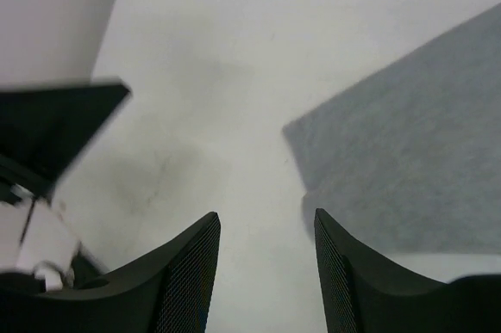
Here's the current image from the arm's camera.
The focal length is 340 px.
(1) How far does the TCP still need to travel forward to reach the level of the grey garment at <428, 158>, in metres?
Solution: About 0.082 m along the axis.
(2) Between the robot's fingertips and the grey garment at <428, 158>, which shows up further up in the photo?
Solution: In the photo, the grey garment at <428, 158> appears further up.
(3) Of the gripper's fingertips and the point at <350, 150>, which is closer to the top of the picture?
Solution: The point at <350, 150> is nearer the top of the picture than the gripper's fingertips.
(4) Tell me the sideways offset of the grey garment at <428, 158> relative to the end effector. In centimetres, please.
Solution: Something like 11.4 cm right.
